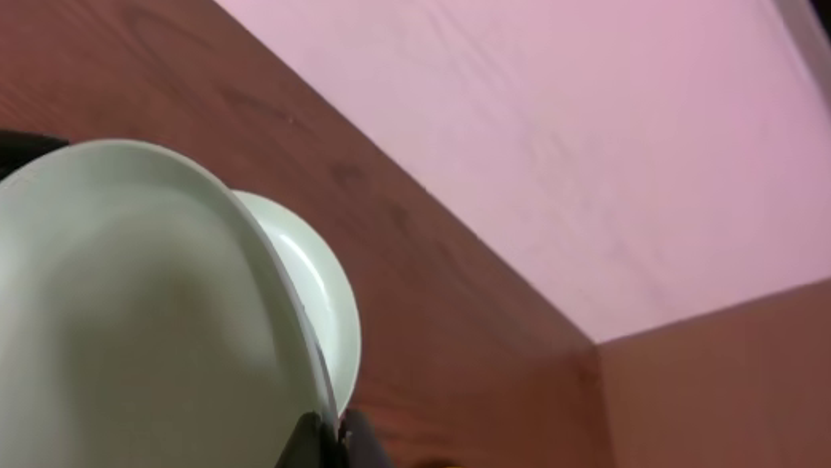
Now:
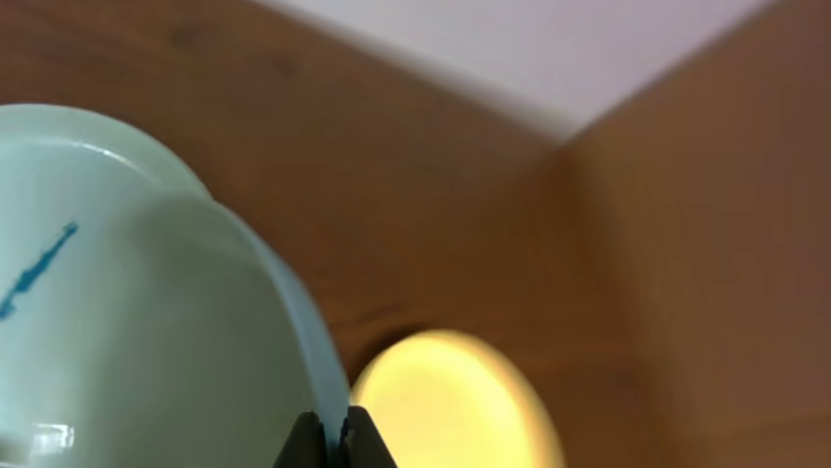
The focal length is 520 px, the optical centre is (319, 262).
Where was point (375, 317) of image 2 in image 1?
[426, 441]
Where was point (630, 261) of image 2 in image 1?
[636, 467]
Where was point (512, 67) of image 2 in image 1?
[570, 270]
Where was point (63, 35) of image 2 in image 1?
[262, 147]
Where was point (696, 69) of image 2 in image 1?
[721, 319]
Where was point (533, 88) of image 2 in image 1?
[582, 291]
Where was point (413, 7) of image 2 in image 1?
[508, 201]
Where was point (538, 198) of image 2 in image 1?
[566, 385]
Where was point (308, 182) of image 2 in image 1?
[398, 312]
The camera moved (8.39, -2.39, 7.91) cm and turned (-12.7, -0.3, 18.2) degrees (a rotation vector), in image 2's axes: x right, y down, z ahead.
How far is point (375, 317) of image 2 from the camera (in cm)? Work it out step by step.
Same point in image 1: (426, 441)
Lens distortion: small
Corrected for the turn = (426, 441) rotated by (12.7, 0.3, -18.2) degrees = (455, 281)
Shift in x = 455 - 375 = 80 px
Pixels from centre = 455 - 319 = 136 px
Depth = (focal length * move right - pixels from centre * move ahead) / shift = (520 * 8.39 - 136 * 7.91) / 80 = (4362.8 - 1075.76) / 80 = 3287.04 / 80 = 41.1 cm
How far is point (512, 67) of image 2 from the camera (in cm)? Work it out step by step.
Same point in image 1: (570, 270)
Lens distortion: small
Corrected for the turn = (570, 270) rotated by (12.7, 0.3, -18.2) degrees = (554, 71)
Shift in x = 554 - 512 = 42 px
Pixels from centre = 554 - 319 = 235 px
Depth = (focal length * move right - pixels from centre * move ahead) / shift = (520 * 8.39 - 235 * 7.91) / 42 = (4362.8 - 1858.85) / 42 = 2503.95 / 42 = 59.6 cm
